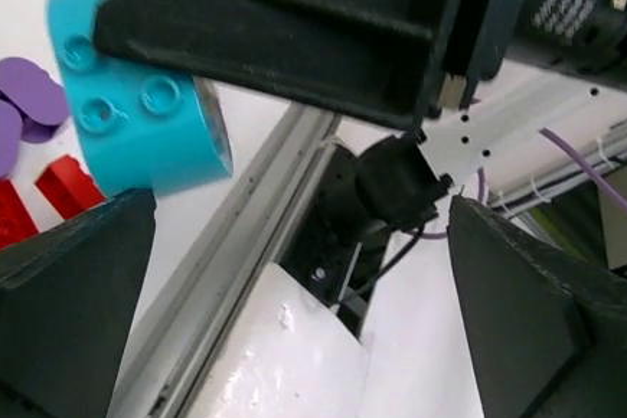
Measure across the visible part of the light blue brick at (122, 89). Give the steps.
Real size ~ 2.8 cm
Edges: (71, 104), (182, 72)
Apparent size = sqrt((182 - 71)**2 + (104 - 72)**2) = 116 px
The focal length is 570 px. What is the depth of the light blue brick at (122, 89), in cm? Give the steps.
Distance from the camera = focal length * real size / apparent size = 570 * 2.8 / 116 = 13.8 cm
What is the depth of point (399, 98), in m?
0.14
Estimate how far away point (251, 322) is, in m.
0.48
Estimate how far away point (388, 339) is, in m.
0.59
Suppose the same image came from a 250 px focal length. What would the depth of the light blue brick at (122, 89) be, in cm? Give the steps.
Distance from the camera = focal length * real size / apparent size = 250 * 2.8 / 116 = 6.0 cm
